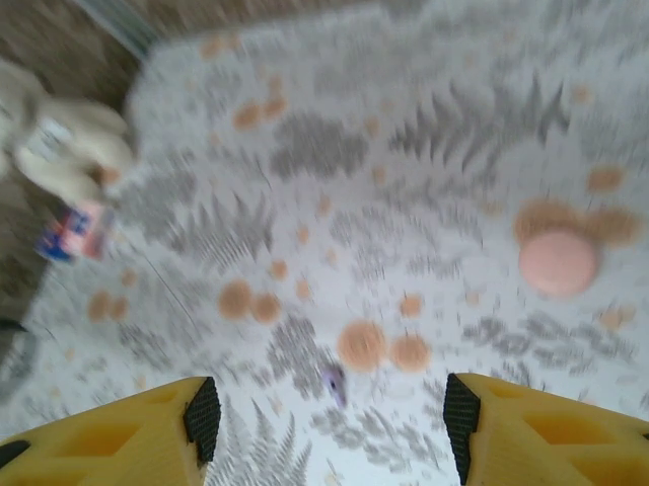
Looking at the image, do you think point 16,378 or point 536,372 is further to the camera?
point 16,378

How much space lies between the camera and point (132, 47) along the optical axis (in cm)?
70.6

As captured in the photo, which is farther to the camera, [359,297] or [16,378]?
[16,378]

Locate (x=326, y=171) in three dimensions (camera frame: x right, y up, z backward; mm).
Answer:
(-1, 75, -416)

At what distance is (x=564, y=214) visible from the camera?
0.984 feet

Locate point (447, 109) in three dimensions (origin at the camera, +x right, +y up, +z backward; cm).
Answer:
(11.5, 12.7, -37.7)

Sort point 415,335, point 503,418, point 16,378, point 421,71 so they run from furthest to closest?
1. point 16,378
2. point 421,71
3. point 415,335
4. point 503,418

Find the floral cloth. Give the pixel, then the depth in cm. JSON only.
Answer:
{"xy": [456, 152], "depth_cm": 35.8}

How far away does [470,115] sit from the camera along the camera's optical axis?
0.36 m

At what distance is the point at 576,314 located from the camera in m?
0.27

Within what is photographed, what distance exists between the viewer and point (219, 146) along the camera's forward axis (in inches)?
19.89

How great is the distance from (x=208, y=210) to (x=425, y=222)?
0.26m

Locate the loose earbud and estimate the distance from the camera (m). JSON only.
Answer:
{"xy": [334, 385], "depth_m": 0.323}

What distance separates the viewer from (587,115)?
0.32m

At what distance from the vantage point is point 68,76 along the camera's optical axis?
63.0cm

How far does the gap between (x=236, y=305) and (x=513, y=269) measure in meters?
0.26

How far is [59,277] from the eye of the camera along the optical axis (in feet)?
1.83

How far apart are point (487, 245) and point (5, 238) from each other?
66.3 centimetres
